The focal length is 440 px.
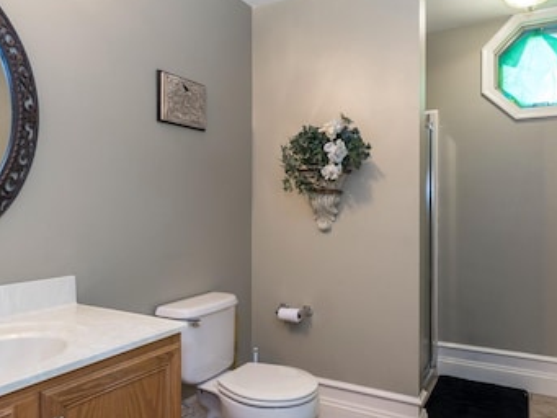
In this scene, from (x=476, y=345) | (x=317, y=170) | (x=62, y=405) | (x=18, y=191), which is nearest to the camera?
(x=62, y=405)

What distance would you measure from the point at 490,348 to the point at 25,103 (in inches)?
118

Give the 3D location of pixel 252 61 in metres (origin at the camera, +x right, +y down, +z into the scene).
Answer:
(-0.16, -0.90, 2.66)

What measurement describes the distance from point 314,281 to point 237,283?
17.5 inches

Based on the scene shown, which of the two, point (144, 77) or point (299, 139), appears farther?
point (299, 139)

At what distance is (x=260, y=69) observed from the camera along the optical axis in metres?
2.65

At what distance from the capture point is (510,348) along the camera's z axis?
288 cm

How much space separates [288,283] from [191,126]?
1049 millimetres

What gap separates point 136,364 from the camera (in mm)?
1242

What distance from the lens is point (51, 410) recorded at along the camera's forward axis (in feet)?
3.39

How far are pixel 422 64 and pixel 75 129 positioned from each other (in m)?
1.65

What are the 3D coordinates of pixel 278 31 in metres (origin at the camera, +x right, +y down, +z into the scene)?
(0.00, -1.05, 2.59)

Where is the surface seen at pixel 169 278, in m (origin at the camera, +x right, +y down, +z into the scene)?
(-0.51, 0.33, 2.07)

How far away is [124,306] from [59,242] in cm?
40

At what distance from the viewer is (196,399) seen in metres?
2.20

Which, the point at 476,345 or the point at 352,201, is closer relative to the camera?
the point at 352,201

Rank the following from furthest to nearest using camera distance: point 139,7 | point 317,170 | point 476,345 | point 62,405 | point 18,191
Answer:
point 476,345, point 317,170, point 139,7, point 18,191, point 62,405

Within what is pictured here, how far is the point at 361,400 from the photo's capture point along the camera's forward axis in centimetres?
235

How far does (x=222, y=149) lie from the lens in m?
2.44

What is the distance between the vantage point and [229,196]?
2.49 metres

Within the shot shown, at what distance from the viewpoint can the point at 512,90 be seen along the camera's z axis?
2910 millimetres

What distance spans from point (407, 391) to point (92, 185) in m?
1.80

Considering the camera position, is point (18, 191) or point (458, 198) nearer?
point (18, 191)
